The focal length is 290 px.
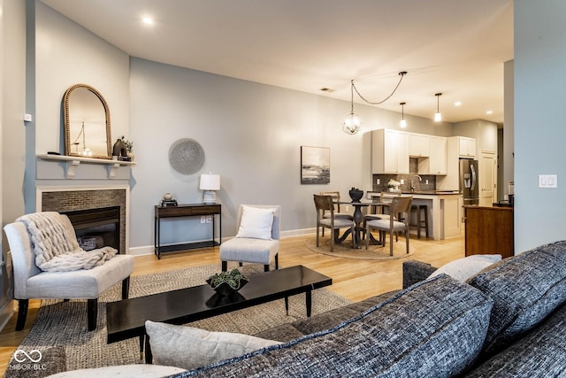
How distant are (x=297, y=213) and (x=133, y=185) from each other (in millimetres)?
3008

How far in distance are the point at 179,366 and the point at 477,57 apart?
16.9 ft

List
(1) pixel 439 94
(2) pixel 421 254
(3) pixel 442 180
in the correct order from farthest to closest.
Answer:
(3) pixel 442 180 → (1) pixel 439 94 → (2) pixel 421 254

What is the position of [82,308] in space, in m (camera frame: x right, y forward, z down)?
(-1.76, 2.54, 1.05)

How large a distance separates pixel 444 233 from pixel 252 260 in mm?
4271

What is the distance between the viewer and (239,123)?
5121mm

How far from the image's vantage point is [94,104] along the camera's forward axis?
3586mm

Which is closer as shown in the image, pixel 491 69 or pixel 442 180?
pixel 491 69

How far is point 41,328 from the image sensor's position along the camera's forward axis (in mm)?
2188

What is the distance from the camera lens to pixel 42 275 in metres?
2.13

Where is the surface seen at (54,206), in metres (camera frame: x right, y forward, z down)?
(-2.46, 3.10, 0.19)

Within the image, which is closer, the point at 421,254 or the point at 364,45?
the point at 364,45

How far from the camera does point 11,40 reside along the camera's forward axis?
2.52 metres

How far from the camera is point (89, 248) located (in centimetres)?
353

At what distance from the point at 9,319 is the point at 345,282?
9.95 feet

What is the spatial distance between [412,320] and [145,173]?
4.44m

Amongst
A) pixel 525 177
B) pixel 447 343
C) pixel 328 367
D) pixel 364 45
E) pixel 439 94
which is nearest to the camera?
pixel 328 367

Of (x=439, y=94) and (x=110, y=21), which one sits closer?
(x=110, y=21)

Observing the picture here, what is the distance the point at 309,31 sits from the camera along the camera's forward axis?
3.46 meters

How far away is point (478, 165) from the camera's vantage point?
7602mm

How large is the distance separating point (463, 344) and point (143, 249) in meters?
4.51

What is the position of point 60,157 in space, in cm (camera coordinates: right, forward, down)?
(-235, 304, -34)

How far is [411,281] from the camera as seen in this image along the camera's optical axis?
5.90 feet
